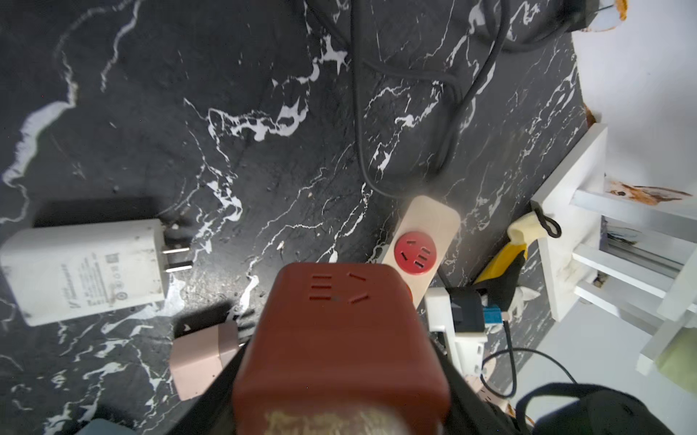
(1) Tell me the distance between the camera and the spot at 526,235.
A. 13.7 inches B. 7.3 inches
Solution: A
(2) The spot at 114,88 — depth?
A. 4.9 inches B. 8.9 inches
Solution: A
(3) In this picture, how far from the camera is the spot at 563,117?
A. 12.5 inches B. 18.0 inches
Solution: A
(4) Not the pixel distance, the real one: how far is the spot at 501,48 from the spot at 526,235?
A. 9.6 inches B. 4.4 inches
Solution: A
